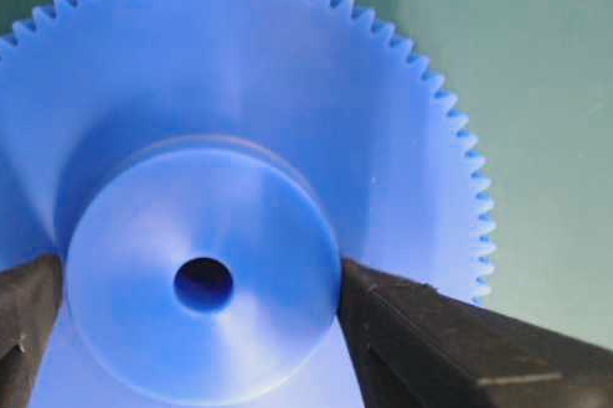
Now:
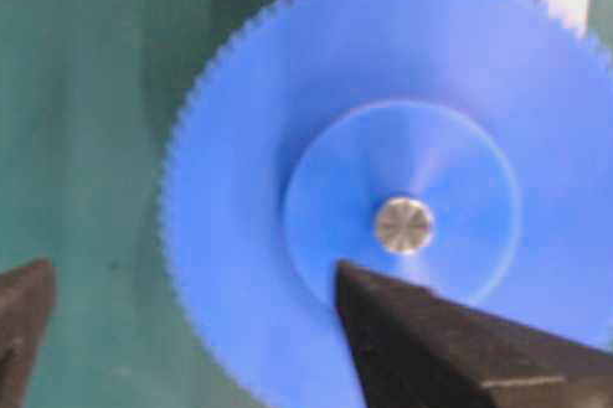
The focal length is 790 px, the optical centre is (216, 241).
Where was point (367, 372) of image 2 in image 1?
on the gripper
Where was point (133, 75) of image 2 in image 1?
out of view
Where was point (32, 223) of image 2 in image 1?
out of view
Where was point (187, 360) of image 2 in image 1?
out of view
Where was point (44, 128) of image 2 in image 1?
out of view
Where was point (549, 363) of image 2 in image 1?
on the gripper
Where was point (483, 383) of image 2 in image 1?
on the gripper
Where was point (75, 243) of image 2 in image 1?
out of view
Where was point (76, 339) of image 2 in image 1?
out of view
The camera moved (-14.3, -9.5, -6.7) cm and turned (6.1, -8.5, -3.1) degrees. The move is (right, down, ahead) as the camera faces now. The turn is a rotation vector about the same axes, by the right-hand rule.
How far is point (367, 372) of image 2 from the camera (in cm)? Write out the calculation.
Match in image 1: it moves with the camera, so can't triangulate
Depth ≈ 14.4 cm
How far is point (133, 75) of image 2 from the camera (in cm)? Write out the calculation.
Match in image 1: out of view, so can't triangulate
Depth ≈ 21.6 cm
